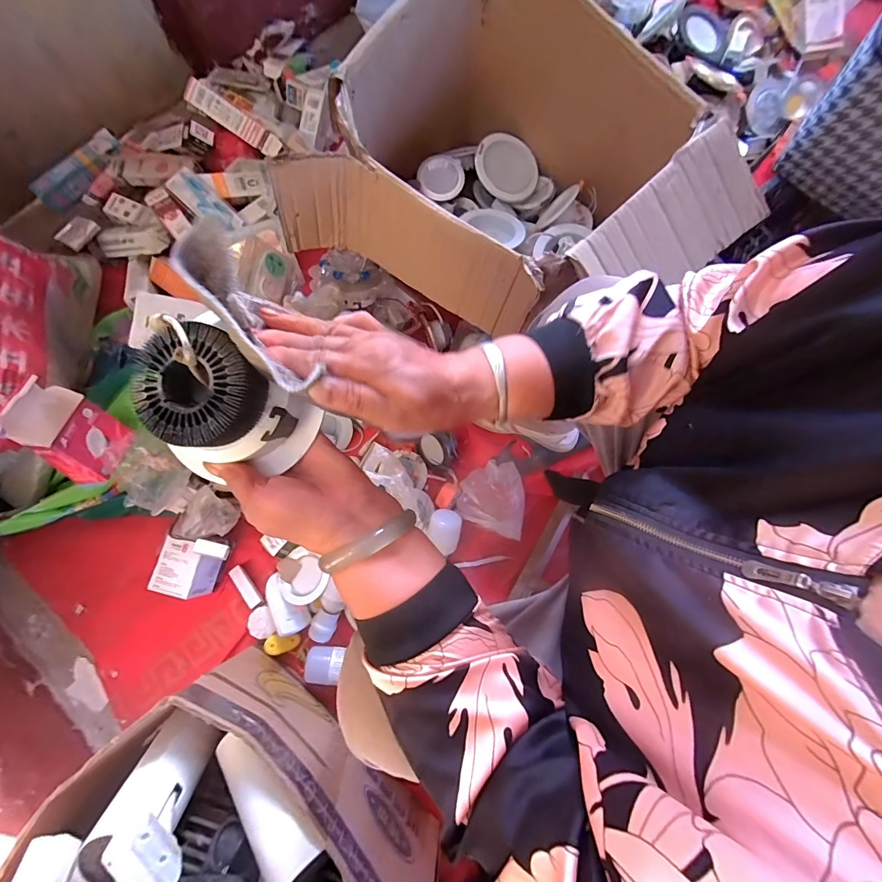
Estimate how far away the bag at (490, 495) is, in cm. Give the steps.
Edges: (509, 461), (509, 539)
True span ≈ 14.0 cm
Apparent span = 539 − 461 = 78 px
Focal length ≈ 400 px
Distance from the camera = focal length × true span / apparent span = 400 × 14.0 / 78 = 71.8 cm
